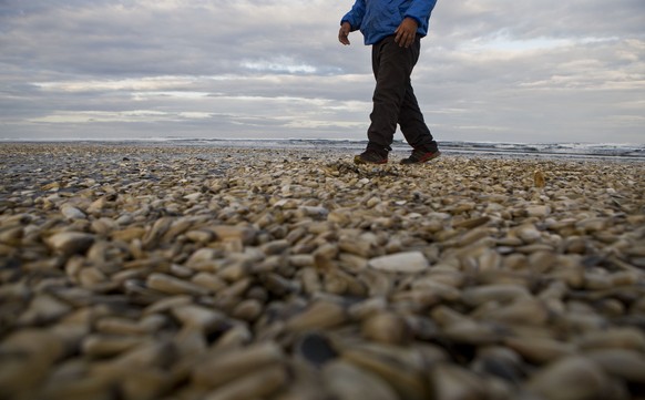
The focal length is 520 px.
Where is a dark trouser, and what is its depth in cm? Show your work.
Location: (396, 98)
Edges: (386, 154), (391, 37)
Apparent size = √((391 − 386)² + (154 − 37)²) = 117 px
True size ≈ 80.0 cm
Distance from the camera = focal length × true size / apparent size = 520 × 80.0 / 117 = 355.6 cm
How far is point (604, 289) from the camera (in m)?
1.474
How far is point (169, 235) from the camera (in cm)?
180.6
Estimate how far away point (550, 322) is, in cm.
134.4
